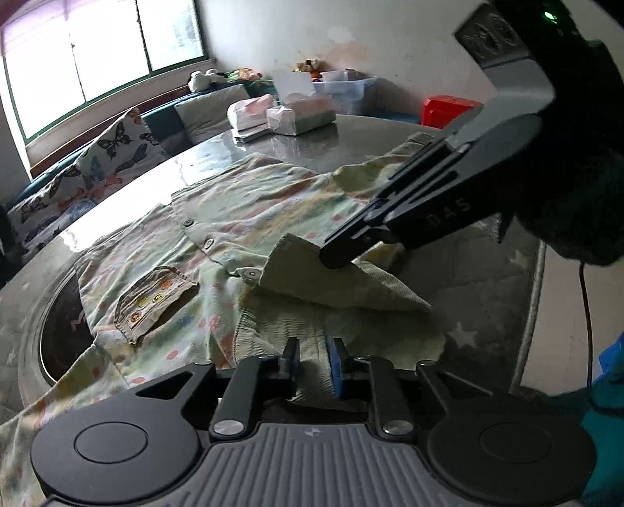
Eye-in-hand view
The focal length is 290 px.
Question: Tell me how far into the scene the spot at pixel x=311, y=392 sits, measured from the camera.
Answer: 14.5 cm.

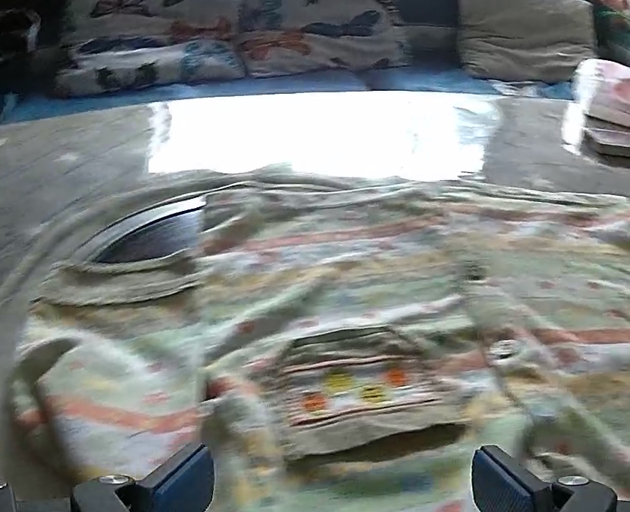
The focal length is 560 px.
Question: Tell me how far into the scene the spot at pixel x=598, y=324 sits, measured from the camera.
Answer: 29.1 cm.

